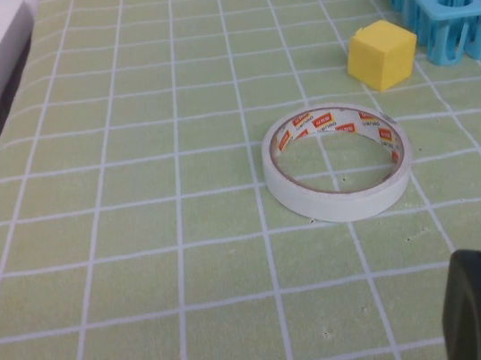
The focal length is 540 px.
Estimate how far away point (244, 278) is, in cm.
28.6
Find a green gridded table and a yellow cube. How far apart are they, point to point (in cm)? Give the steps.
Green gridded table: at (128, 200), depth ≈ 33.6 cm
Yellow cube: at (380, 54), depth ≈ 39.4 cm
Difference in the image plane ≈ 19.3 cm
Depth difference = 39.4 − 33.6 = 5.8 cm
Straight-line distance = √(difference in the image plane² + depth difference²) = √(19.3² + 5.8²) = 20.2 cm
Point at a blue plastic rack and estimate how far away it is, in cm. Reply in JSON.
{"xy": [476, 11], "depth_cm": 39.9}
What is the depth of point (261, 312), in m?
0.27
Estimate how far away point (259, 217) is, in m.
0.32
